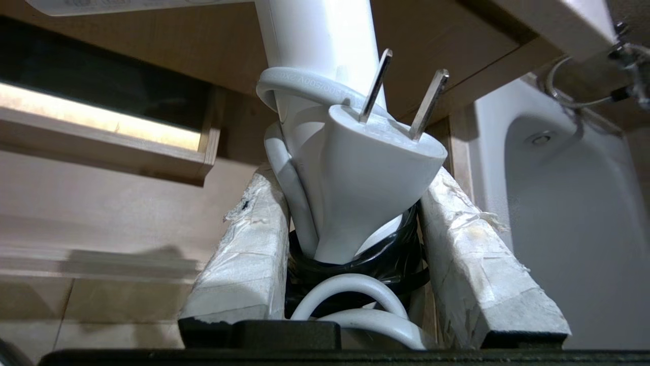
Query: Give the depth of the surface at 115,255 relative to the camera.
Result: approximately 55.3 cm
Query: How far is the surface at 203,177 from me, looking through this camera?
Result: approximately 64.8 cm
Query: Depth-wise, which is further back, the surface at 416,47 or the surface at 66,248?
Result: the surface at 66,248
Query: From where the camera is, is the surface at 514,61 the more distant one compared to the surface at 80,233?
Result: nope
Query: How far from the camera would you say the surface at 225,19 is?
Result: approximately 38.5 cm
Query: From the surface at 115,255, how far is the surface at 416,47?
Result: approximately 57.1 cm
